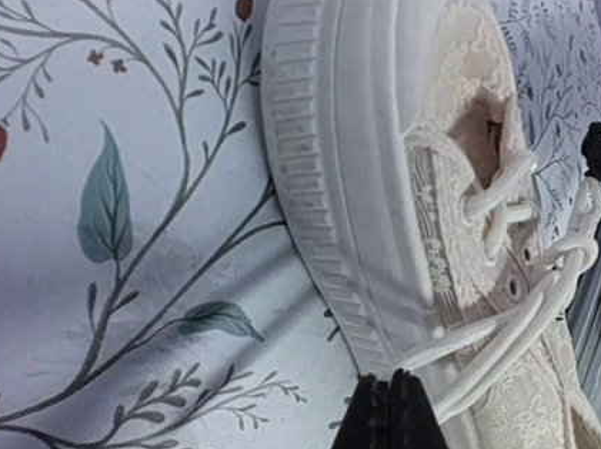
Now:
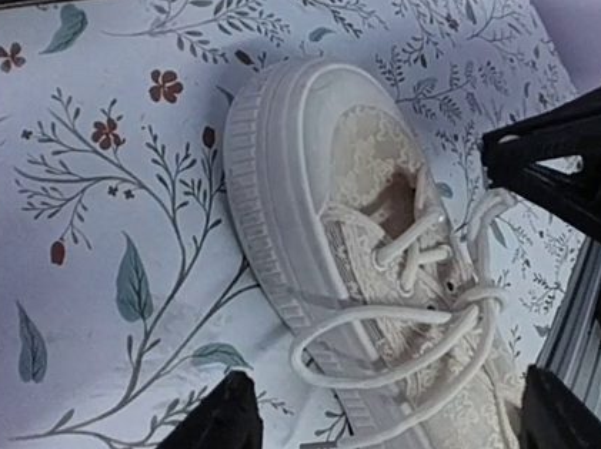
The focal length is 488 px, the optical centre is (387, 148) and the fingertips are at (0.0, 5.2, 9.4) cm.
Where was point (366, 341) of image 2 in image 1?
[436, 324]
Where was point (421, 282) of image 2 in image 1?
[505, 248]
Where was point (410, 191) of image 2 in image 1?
[489, 125]
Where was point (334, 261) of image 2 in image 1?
[414, 205]
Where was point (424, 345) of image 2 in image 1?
[502, 330]
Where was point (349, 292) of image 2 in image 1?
[427, 253]
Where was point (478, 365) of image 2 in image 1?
[548, 359]
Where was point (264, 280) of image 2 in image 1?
[296, 217]
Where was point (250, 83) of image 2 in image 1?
out of view
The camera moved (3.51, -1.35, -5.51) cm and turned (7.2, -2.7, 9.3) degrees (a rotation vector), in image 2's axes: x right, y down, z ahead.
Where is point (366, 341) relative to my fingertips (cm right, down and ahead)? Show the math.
In image 1: (436, 324)
Lens distortion: small
With the camera's turn undone = (436, 324) rotated by (-7.2, 2.7, -9.3) degrees = (497, 385)
Parallax in x = 497 - 366 = 131 px
Pixels from centre = 497 - 387 = 110 px
Depth = (focal length * move right - pixels from centre * move ahead) / parallax = (488 * 3.51 - 110 * (-5.51)) / 131 = (1712.88 - (-606.1)) / 131 = 2318.98 / 131 = 17.7 cm
Right of the camera ≈ -0.8 cm
Down from the camera ≈ 7.4 cm
Offset = (right, down, depth) - fingertips = (-0.8, 7.4, 17.7) - (0.0, 5.2, 9.4) = (-0.8, 2.2, 8.3) cm
Is that point where the fingertips would close? no
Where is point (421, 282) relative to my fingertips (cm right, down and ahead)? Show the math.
In image 1: (505, 248)
Lens distortion: small
With the camera's turn undone = (505, 248) rotated by (-7.2, 2.7, -9.3) degrees = (554, 292)
Parallax in x = 554 - 421 = 133 px
Pixels from centre = 554 - 387 = 167 px
Depth = (focal length * move right - pixels from centre * move ahead) / parallax = (488 * 3.51 - 167 * (-5.51)) / 133 = (1712.88 - (-920.17)) / 133 = 2633.05 / 133 = 19.8 cm
Right of the camera ≈ 1.4 cm
Down from the camera ≈ 5.6 cm
Offset = (right, down, depth) - fingertips = (1.4, 5.6, 19.8) - (0.0, 5.2, 9.4) = (1.4, 0.4, 10.4) cm
Is that point where the fingertips would close? no
